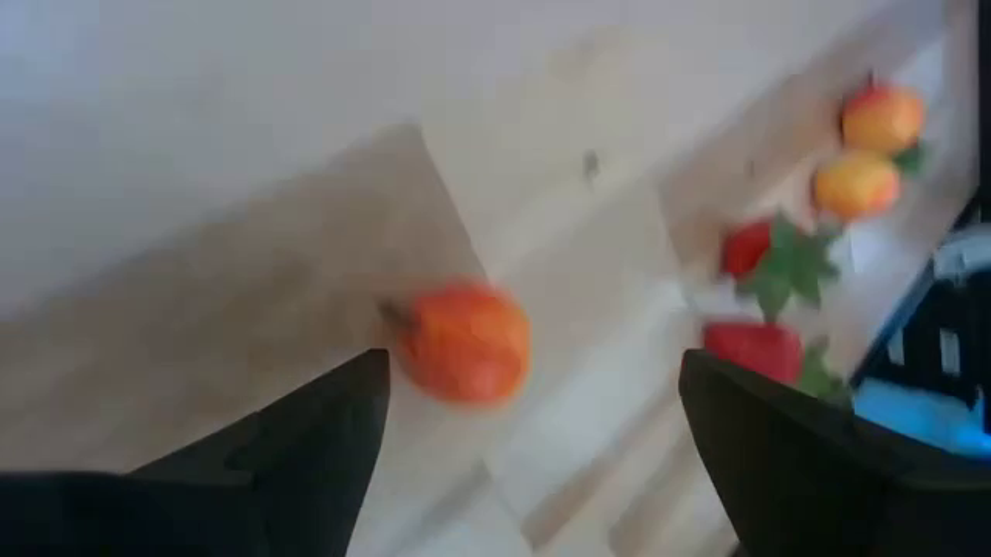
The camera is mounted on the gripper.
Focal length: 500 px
(1) In the wrist camera's image, what's the vertical gap between the orange-red pear-shaped toy fruit located at <462, 325> and the gripper's pointing direction? Use centimetres.
Solution: up by 1.2
(2) What's the camera's distance to the orange-red pear-shaped toy fruit located at <462, 325>? Use centimetres. Digits only.
Solution: 10.4
(3) What lateral offset do the fingertips have to make up to be aligned with the orange-red pear-shaped toy fruit located at <462, 325>? Use centimetres.
Solution: left by 1.8
